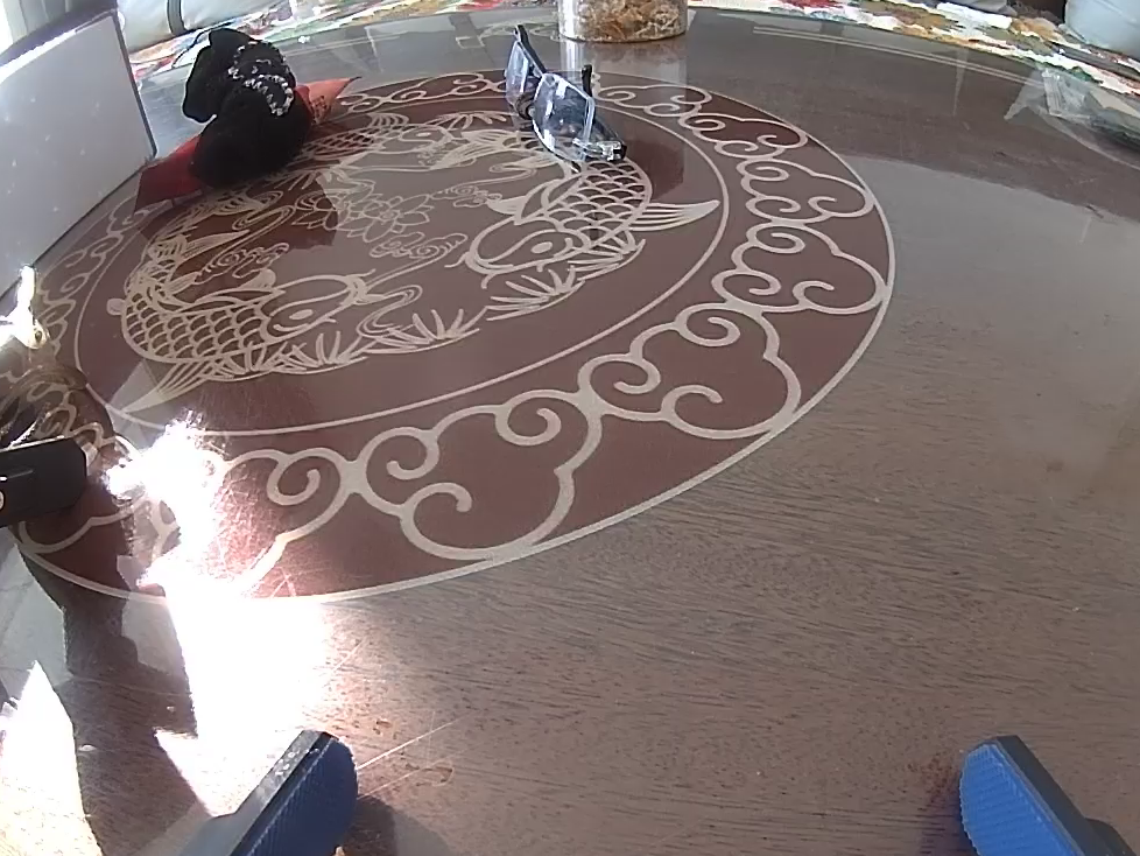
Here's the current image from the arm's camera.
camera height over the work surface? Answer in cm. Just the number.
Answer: 11
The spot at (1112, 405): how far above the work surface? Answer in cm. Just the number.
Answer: 0
